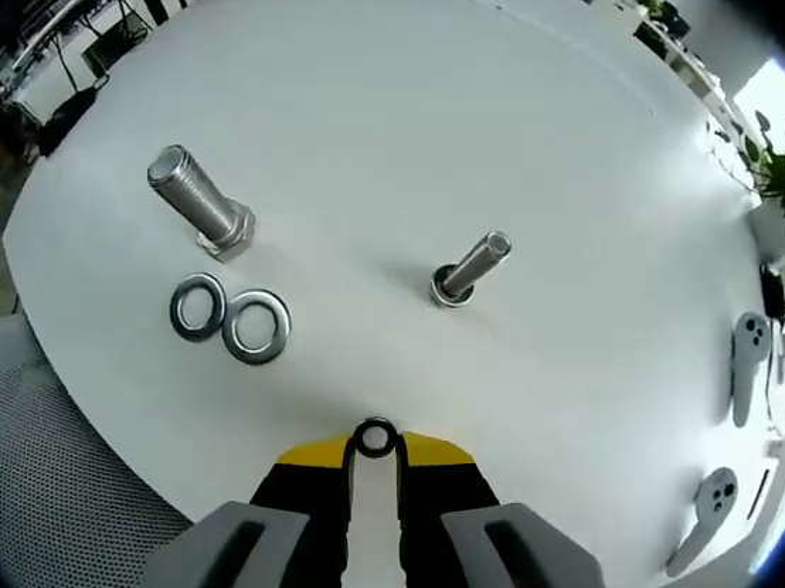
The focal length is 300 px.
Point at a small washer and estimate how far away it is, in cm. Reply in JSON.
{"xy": [250, 298], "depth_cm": 13.9}
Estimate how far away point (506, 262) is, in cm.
14.5
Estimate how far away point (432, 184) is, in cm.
15.3
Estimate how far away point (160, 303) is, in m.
0.140
